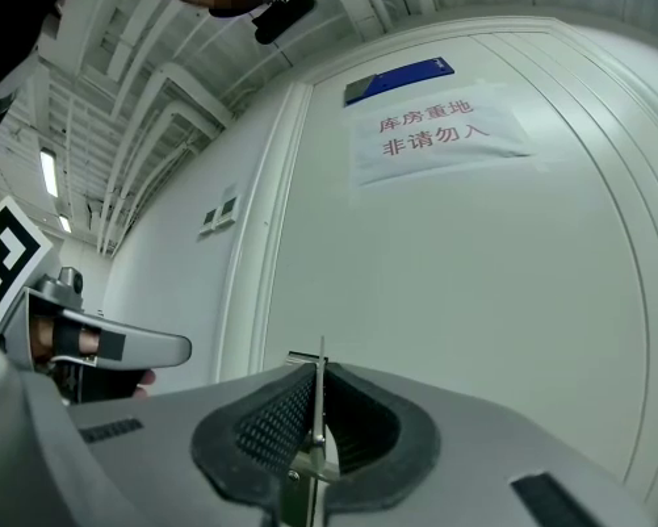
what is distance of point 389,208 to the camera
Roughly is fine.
Around 30 centimetres
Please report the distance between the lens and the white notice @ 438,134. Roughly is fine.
Around 29 centimetres
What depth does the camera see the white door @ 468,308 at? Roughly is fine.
Around 20 centimetres
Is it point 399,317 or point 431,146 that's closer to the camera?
Point 399,317
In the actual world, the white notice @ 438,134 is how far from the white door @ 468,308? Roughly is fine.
Around 29 centimetres
